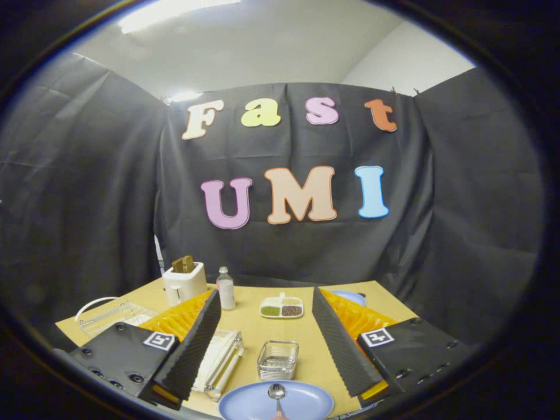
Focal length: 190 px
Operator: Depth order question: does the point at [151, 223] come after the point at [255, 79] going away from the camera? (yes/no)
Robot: No.
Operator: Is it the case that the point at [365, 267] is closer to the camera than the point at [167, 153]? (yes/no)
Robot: Yes.
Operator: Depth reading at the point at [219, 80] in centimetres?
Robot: 127.2 centimeters.
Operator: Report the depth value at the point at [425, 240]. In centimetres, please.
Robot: 82.7 centimeters.
